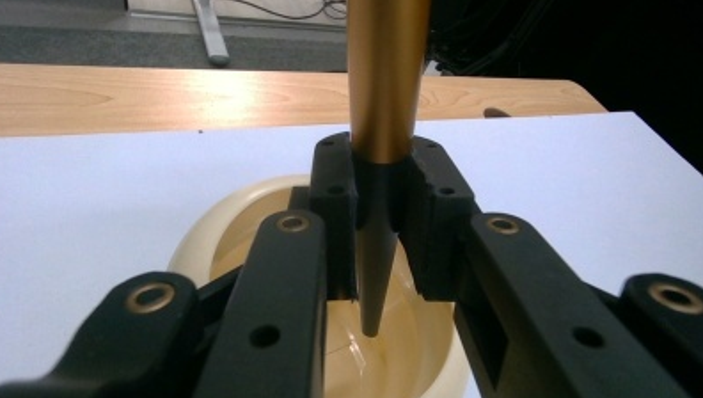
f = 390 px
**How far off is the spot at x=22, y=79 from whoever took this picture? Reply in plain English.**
The distance between the camera and the spot at x=22, y=79 comes out to 278 millimetres.

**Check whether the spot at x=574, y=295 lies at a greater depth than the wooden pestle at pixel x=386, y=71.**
no

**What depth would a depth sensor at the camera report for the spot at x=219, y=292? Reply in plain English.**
From where the picture was taken, the spot at x=219, y=292 is about 72 millimetres away.

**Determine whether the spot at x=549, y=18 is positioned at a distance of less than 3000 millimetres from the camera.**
yes

